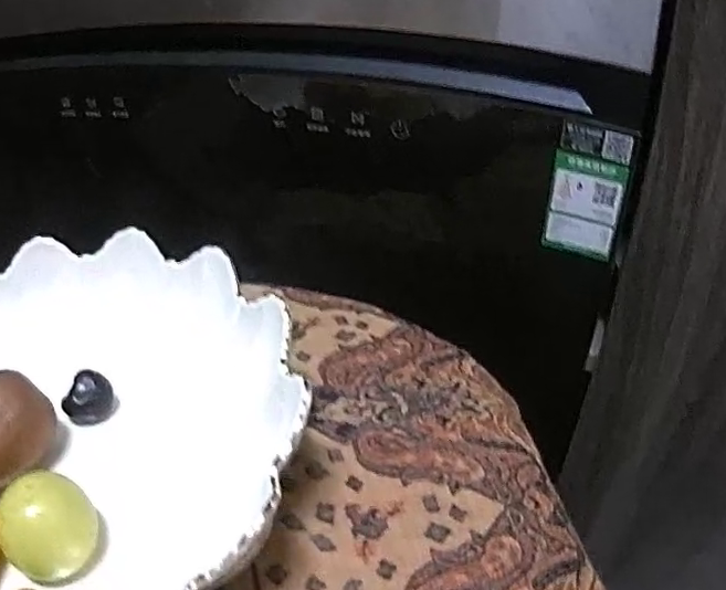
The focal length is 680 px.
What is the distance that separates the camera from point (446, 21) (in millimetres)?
374

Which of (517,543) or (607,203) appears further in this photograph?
(607,203)

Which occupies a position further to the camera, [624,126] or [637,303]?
[637,303]

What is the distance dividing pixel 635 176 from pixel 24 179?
502 mm

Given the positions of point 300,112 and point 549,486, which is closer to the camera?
point 549,486

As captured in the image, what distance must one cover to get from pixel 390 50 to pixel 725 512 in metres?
0.438

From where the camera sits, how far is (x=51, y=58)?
19.20 inches

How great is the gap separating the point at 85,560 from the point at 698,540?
501 mm

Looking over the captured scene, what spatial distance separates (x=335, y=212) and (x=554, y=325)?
171 millimetres

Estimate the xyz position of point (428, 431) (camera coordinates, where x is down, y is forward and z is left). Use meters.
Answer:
(0.072, 0.356, -0.035)

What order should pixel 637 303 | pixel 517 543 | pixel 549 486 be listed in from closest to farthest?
pixel 517 543, pixel 549 486, pixel 637 303

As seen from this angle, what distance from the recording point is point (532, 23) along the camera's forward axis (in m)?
0.357

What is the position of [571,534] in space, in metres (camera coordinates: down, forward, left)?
(0.116, 0.317, -0.107)

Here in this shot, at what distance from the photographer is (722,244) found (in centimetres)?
38.4

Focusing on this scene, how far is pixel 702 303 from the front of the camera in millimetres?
410

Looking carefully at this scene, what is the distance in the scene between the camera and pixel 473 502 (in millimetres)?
318

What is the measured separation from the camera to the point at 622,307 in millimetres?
436

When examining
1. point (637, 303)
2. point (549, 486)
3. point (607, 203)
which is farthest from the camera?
point (637, 303)

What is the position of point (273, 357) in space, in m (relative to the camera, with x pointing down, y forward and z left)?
(0.029, 0.323, 0.043)

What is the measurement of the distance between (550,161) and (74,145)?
1.226ft

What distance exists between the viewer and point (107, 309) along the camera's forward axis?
388 millimetres

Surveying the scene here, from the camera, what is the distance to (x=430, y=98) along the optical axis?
407 mm

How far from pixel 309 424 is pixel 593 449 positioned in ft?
0.868
